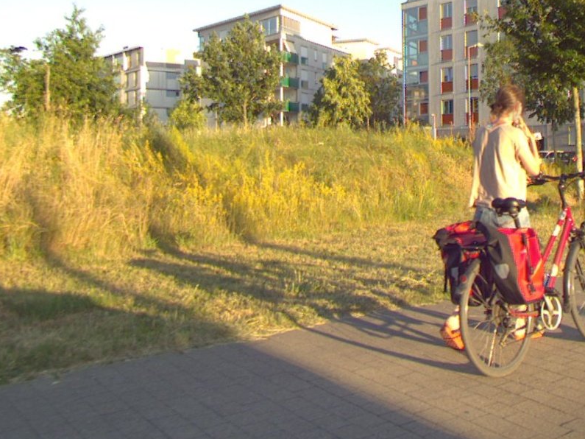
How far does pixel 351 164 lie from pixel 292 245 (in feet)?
17.3

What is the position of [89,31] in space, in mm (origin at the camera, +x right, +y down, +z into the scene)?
(-9464, -8497, 34379)

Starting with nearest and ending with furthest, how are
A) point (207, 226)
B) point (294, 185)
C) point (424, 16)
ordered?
point (207, 226) → point (294, 185) → point (424, 16)

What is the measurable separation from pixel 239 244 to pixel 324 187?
2.29 metres

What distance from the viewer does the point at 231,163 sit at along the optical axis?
13.9m

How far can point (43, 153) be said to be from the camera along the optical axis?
10169mm

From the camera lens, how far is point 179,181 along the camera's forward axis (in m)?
12.1

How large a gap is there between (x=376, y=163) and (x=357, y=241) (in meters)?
4.99

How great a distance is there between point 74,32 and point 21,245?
2823 centimetres

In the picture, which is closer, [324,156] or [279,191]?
[279,191]

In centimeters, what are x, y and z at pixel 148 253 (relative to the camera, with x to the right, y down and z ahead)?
(-175, 38, 922)

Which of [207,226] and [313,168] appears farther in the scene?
[313,168]

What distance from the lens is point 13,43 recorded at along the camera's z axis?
21.9 metres

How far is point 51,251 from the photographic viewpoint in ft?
29.1

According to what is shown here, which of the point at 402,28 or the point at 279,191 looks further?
the point at 402,28

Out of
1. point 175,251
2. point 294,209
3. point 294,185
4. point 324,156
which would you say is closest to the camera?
point 175,251

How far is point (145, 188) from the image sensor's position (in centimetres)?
1152

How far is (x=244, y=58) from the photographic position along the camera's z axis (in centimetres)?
3008

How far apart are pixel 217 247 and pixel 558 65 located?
8.11 metres

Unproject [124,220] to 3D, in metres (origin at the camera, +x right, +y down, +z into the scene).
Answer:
(-2.13, -0.01, 9.65)

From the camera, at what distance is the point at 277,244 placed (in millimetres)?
10005

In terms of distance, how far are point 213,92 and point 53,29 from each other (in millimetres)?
10468

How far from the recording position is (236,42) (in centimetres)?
2939
